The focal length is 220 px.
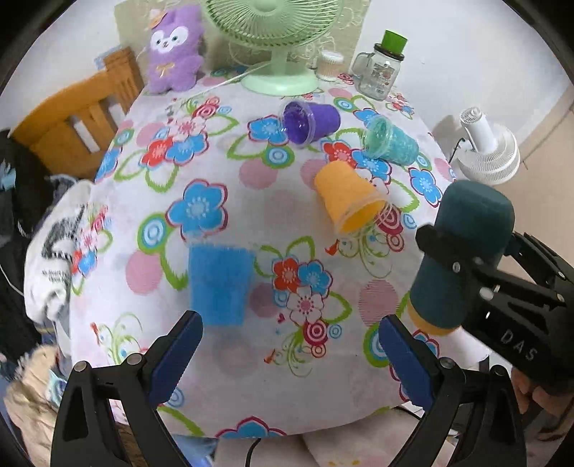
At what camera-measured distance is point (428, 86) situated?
0.469m

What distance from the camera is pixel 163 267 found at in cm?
23.6

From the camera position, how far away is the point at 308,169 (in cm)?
30.7

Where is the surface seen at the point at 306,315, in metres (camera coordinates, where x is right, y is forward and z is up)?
(0.020, 0.237, -0.073)

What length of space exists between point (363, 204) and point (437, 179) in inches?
10.60

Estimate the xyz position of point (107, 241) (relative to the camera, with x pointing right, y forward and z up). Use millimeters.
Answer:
(-257, 235, 12)

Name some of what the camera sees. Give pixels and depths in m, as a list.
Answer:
- orange cup (346,196): 0.225 m
- blue cup (220,284): 0.182 m
- turquoise cup (389,142): 0.278 m
- tablecloth (251,201): 0.278 m
- purple cup (311,121): 0.265 m

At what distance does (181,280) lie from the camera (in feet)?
0.768

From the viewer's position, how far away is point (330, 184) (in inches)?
9.70

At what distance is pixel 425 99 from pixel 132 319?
954mm

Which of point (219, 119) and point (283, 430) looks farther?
point (219, 119)

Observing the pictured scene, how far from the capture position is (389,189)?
0.313 metres

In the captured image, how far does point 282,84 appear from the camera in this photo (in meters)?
0.365

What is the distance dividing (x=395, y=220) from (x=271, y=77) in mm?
386

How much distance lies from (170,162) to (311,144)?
0.226m

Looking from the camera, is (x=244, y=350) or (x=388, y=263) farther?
(x=388, y=263)

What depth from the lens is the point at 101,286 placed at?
0.700 ft
